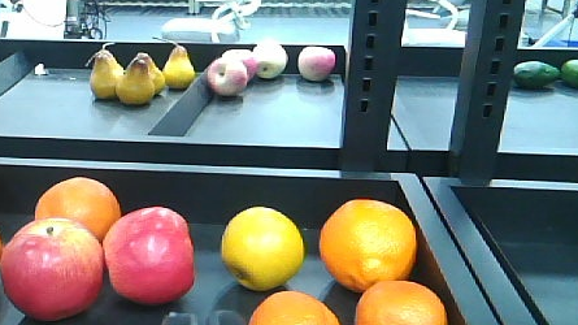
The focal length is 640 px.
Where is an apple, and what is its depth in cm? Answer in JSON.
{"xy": [52, 259], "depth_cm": 56.9}
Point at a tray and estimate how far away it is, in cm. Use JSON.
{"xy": [534, 239], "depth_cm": 74.8}
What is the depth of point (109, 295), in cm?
64.8
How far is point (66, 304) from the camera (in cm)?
58.3
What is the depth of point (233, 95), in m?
1.310
